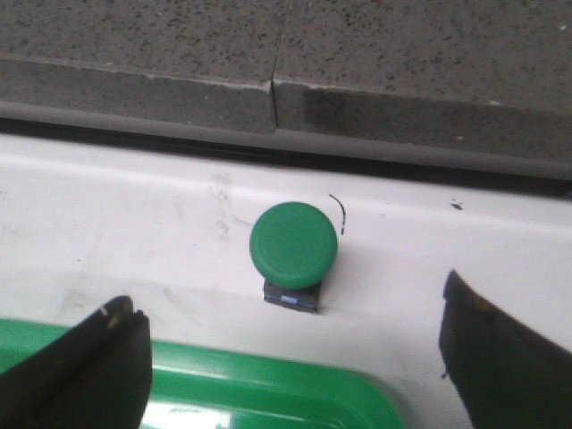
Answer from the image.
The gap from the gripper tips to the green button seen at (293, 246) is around 72mm.
